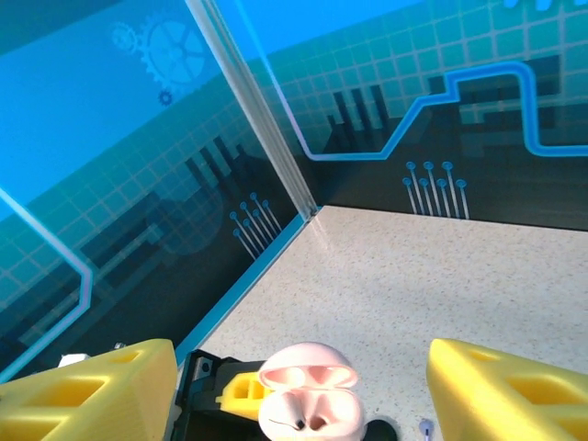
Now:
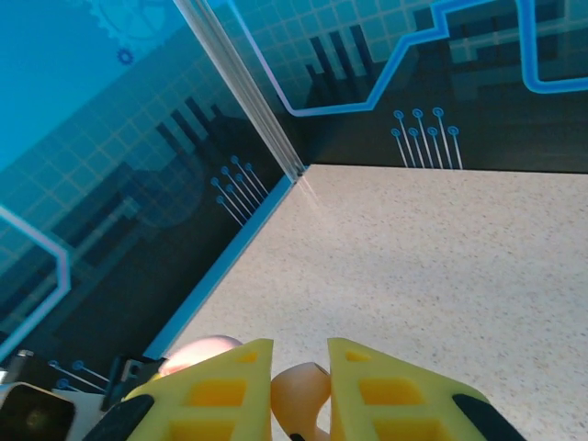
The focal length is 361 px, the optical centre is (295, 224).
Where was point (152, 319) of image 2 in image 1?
hidden
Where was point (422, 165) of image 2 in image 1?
[430, 213]
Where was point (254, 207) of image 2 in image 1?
[268, 242]
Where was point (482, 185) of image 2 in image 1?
[487, 235]
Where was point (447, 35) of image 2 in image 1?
[458, 100]
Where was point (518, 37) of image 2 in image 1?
[520, 106]
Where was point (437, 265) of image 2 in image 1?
[443, 308]
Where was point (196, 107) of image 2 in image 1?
[222, 146]
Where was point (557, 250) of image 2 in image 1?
[557, 300]
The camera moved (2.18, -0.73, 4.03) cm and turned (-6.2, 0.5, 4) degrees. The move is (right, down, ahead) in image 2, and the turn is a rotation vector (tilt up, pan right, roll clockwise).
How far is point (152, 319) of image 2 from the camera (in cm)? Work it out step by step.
In image 1: hidden, so can't triangulate
Estimated depth ≈ 76.0 cm
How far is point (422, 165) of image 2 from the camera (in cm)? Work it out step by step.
In image 1: (430, 213)
Lens distortion: small
Corrected for the turn = (430, 213) rotated by (6.2, -0.5, -4) degrees = (425, 164)
Disparity in x = 425 - 422 = 3 px, too small to triangulate
Estimated depth ≈ 71.4 cm
